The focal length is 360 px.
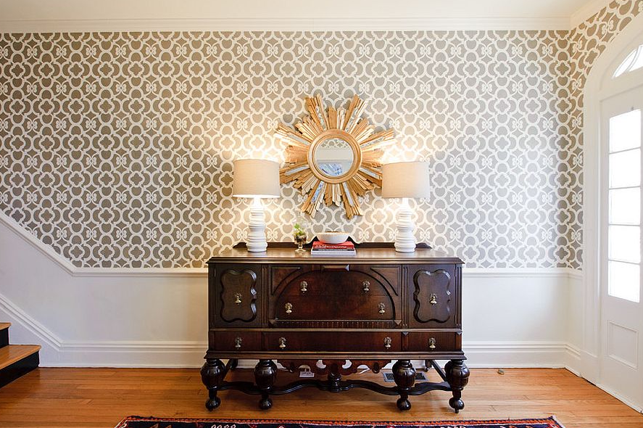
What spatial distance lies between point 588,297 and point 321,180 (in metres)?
2.38

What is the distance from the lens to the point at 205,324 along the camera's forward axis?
3.16 meters

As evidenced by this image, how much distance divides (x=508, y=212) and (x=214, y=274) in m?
2.50

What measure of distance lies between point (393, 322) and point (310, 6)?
253 centimetres

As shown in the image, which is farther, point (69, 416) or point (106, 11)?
point (106, 11)

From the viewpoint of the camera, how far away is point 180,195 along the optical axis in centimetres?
315

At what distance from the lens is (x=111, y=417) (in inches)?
96.2

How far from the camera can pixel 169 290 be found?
3172 millimetres

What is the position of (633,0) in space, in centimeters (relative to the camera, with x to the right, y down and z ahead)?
(220, -151, 258)

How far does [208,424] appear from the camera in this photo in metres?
2.37

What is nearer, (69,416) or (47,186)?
(69,416)

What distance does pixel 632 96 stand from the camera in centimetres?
263

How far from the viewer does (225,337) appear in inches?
99.3

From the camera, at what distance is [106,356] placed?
3.15 m

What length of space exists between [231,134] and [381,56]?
1.47m

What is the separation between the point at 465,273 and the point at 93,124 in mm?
3504

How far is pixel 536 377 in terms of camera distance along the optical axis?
9.85ft

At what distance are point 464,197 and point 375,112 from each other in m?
1.07

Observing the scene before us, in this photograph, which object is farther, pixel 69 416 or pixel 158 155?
pixel 158 155

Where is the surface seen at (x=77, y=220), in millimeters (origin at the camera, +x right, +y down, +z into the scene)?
(-2140, 60, 3152)

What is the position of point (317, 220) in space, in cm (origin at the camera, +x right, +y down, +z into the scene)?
(-3, 6, 316)
